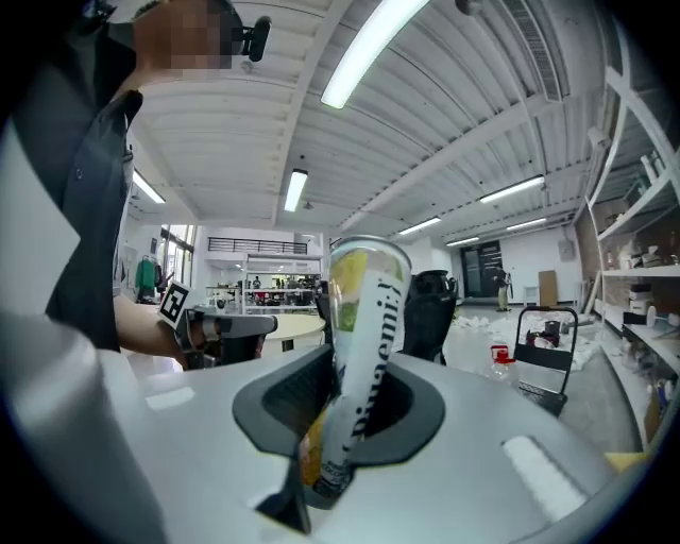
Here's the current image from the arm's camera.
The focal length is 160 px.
1. Which is nearest the camera out of pixel <202, 194> and pixel <418, 250>?
pixel <202, 194>
2. From this vantage point, how far off is pixel <232, 321> in m? Number only.
0.19
3. Along the viewing direction, how far away is pixel <388, 224> in m? Number only.
4.47
4. Which lies at a shorter distance from the camera: pixel <306, 320> or pixel <233, 207>?
pixel <306, 320>
